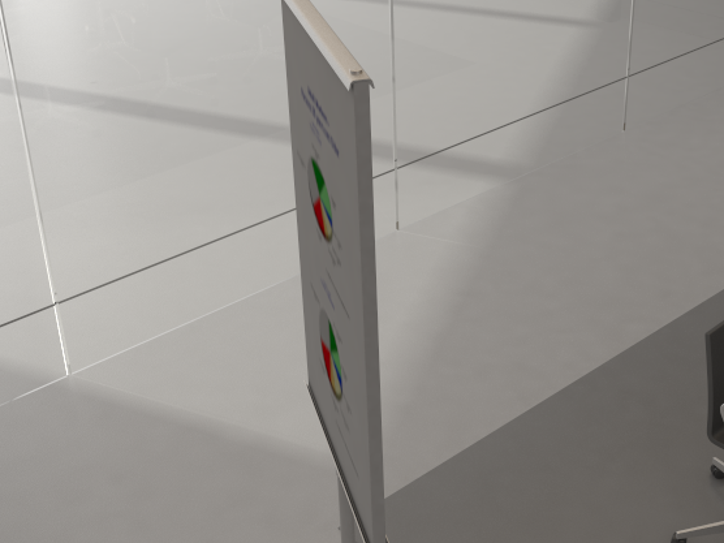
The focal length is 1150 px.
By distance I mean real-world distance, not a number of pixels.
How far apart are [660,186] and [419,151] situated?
1433 millimetres

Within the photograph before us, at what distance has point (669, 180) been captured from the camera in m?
6.39

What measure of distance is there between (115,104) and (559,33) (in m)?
2.73

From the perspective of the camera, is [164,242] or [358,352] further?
[164,242]

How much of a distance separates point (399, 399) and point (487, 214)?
1.72 metres

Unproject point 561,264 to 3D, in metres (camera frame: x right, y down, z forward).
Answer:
(0.97, -0.03, 5.60)

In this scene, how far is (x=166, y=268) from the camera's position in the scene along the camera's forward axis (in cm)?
507

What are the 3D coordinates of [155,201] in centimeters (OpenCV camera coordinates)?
(-87, -30, 490)

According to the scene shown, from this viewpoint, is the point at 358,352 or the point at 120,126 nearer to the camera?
the point at 358,352

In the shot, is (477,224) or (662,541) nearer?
(662,541)

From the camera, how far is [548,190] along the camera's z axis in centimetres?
633

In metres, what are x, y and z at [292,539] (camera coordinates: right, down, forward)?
(-0.24, 0.92, 4.01)

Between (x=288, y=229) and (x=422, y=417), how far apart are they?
1.32 m

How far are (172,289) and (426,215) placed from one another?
156 centimetres

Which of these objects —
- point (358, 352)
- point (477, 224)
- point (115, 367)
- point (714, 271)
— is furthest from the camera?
point (477, 224)

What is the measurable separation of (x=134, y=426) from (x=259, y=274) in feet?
3.66

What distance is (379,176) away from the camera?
5.75m

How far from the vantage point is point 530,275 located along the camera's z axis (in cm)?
553

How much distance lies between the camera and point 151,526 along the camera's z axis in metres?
4.09

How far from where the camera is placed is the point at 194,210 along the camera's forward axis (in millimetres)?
5058

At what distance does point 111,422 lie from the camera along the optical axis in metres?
4.63

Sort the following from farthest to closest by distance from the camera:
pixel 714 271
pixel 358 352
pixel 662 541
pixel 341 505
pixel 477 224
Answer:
pixel 477 224, pixel 714 271, pixel 662 541, pixel 341 505, pixel 358 352

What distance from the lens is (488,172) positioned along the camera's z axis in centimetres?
630
